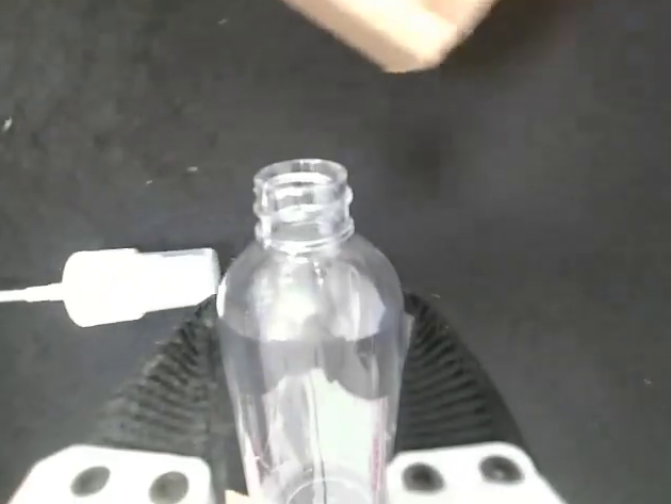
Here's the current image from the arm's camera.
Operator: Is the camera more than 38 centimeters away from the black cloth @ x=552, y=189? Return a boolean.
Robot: false
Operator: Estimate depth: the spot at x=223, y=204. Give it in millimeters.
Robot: 153 millimeters
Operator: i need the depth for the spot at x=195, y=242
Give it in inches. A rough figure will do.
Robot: 6 inches
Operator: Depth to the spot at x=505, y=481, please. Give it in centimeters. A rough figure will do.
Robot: 8 centimeters
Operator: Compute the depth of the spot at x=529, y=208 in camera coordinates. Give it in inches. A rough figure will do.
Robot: 6 inches
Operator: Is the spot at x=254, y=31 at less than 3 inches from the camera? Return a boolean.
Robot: false
